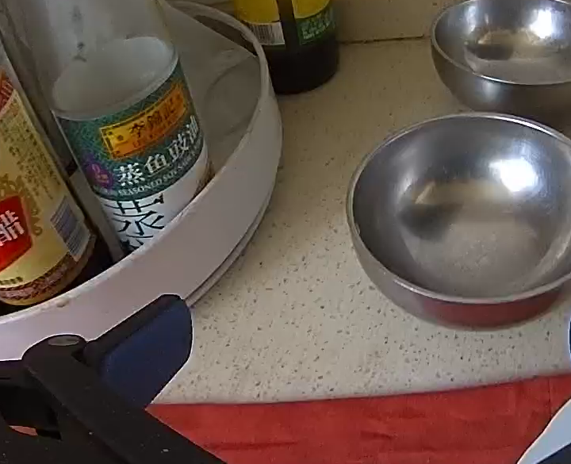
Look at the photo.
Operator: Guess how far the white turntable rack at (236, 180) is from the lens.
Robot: 0.293 m
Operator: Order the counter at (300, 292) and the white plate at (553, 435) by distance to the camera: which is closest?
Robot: the white plate
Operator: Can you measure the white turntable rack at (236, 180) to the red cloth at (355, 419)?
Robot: 0.127 m
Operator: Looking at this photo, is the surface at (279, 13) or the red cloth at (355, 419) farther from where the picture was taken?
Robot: the surface at (279, 13)
